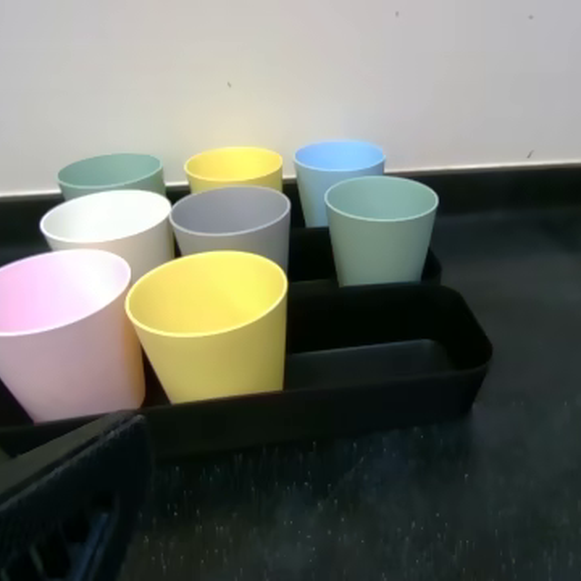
Measured from the camera, the farther of the pink cup at (39, 313) and the black tray at (388, 344) is the black tray.
The span of the yellow cup at (205, 305) from edge to edge is 0.066 m.
The yellow cup at (205, 305) sits 0.295 m from the camera.
